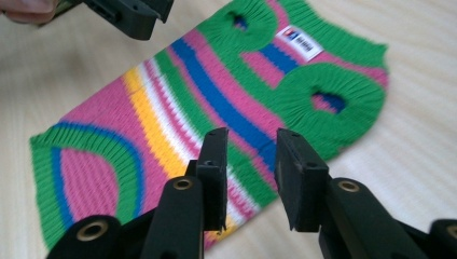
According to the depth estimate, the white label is 7.4 inches from the camera.
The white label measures 0.6 inches across.
